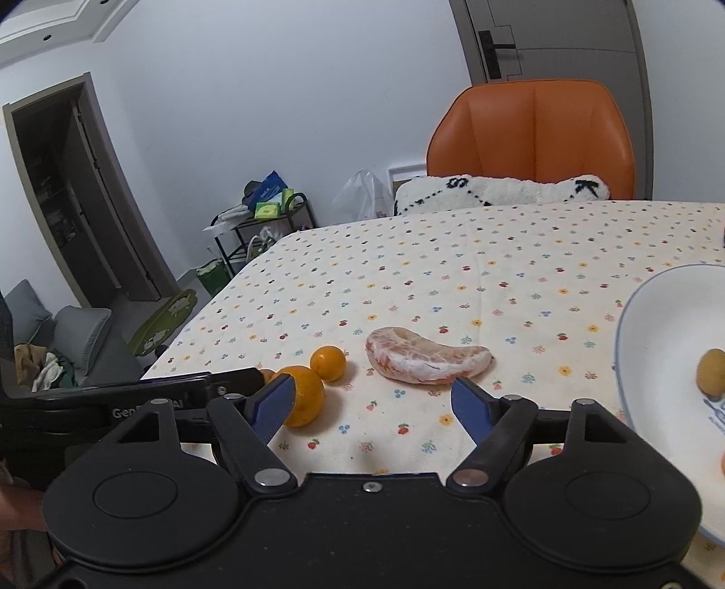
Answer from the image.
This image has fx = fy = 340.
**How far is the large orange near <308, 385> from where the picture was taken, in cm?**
20.1

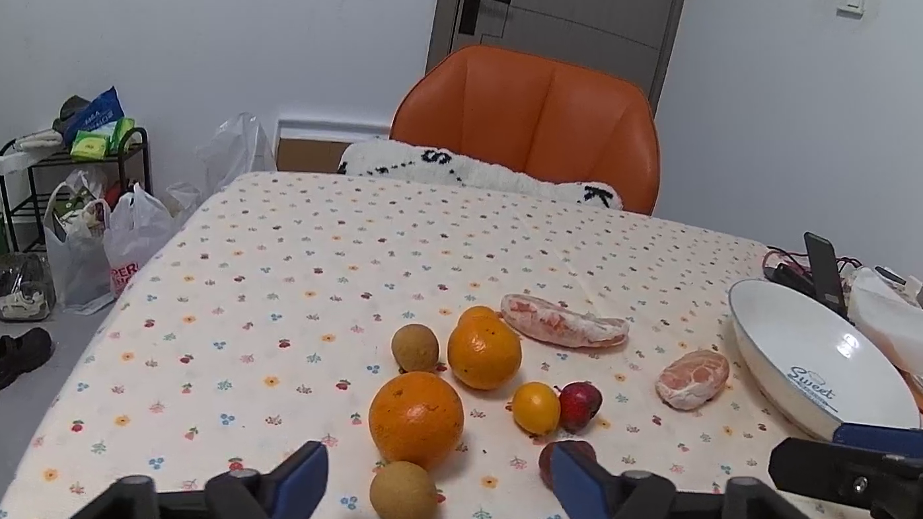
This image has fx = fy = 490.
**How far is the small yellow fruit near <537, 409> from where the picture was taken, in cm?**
23.8

